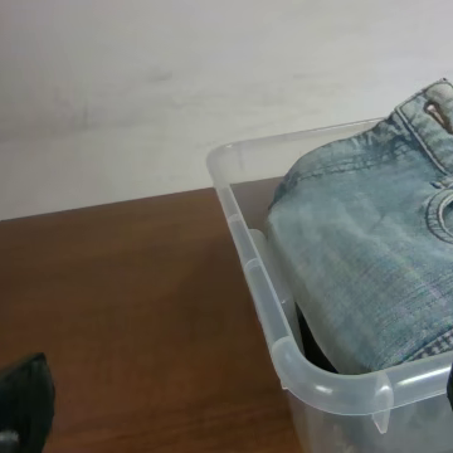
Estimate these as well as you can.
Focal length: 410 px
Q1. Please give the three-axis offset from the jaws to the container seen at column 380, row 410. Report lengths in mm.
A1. Head 45 mm right, 46 mm down and 27 mm forward.

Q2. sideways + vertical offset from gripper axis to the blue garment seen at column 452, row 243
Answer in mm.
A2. The sideways and vertical offset from the gripper's axis to the blue garment seen at column 452, row 243 is 99 mm right and 24 mm down.

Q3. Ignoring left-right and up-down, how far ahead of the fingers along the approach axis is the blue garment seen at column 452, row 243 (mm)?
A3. Approx. 108 mm.

